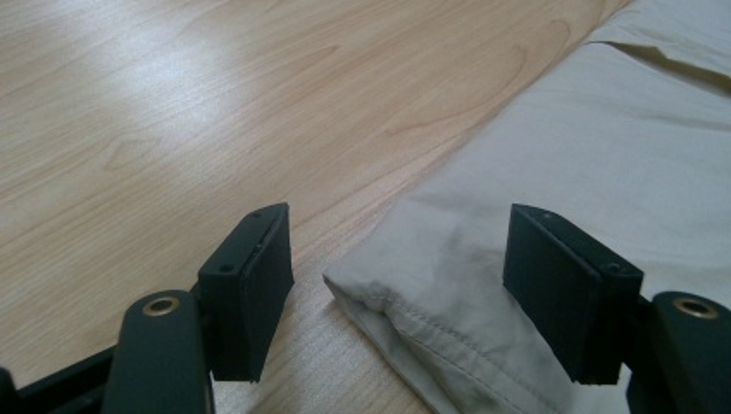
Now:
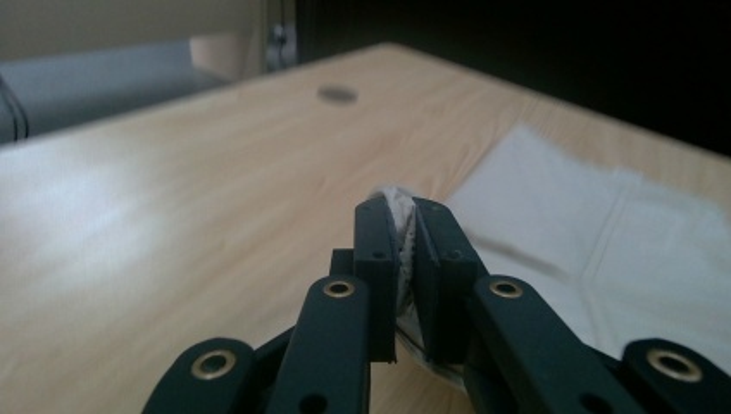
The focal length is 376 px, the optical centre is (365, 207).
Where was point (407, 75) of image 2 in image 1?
out of view
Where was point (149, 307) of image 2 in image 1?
[254, 106]
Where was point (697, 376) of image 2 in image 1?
on the gripper
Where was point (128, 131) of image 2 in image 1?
out of view
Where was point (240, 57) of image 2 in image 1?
out of view
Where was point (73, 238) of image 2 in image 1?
[165, 30]
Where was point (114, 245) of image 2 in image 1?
[210, 40]
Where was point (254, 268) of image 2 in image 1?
[375, 76]
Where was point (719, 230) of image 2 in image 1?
out of view
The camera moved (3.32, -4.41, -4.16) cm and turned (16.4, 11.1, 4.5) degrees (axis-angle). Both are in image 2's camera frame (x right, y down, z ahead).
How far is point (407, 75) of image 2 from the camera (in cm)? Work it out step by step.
Same point in image 1: out of view, so can't triangulate
Depth ≈ 53.7 cm
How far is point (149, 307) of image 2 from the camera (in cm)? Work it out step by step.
Same point in image 1: (254, 106)
Lens distortion: small
With the camera's turn undone = (254, 106) rotated by (-16.4, -11.1, -4.5) degrees = (170, 225)
Parallax in y = 225 - 307 = -82 px
Pixels from centre = 225 - 207 = 18 px
Depth = (focal length * move down - pixels from centre * move ahead) / parallax = (376 * (-4.41) - 18 * (-4.16)) / (-82) = (-1658.16 - (-74.88)) / (-82) = -1583.28 / (-82) = 19.3 cm
